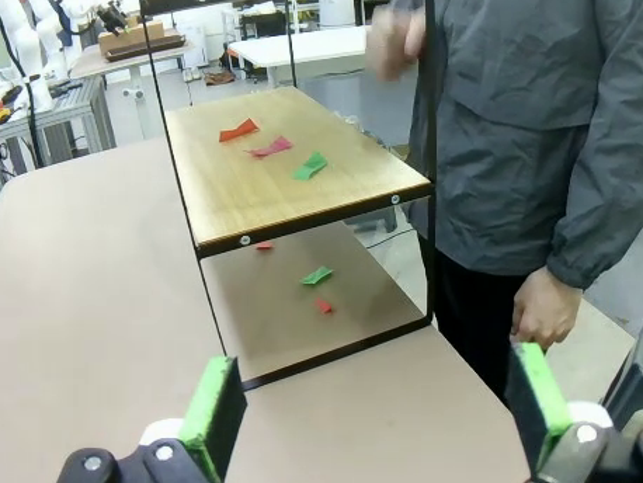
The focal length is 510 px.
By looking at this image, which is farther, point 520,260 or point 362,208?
point 520,260

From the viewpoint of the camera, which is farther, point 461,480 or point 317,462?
point 317,462

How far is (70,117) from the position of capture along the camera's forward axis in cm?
205.2

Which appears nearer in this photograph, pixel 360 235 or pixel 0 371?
pixel 0 371

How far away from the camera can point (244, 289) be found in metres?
0.596

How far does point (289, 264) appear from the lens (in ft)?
2.072

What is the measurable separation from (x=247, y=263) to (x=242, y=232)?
263mm

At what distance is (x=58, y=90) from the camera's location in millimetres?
2292

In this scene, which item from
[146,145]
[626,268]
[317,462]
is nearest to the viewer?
[317,462]

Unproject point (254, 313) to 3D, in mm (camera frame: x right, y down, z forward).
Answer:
(-74, 80, 555)

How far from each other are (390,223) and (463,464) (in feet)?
6.770

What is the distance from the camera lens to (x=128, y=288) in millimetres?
617

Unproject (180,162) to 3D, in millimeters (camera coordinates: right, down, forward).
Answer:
(-151, -83, 523)

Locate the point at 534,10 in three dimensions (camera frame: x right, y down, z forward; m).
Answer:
(0.209, -0.228, 0.434)

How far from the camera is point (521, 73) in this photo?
47.2 cm

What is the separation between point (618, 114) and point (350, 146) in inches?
10.66

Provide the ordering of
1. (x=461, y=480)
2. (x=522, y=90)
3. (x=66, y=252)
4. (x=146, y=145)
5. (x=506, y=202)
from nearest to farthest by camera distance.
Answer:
(x=461, y=480)
(x=522, y=90)
(x=506, y=202)
(x=66, y=252)
(x=146, y=145)

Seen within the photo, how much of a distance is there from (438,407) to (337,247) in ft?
0.930

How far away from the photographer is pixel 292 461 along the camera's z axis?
39.0 centimetres

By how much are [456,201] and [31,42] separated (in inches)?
83.72

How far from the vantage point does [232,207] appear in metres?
0.422

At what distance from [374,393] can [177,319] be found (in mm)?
243

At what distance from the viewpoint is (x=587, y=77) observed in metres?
0.447
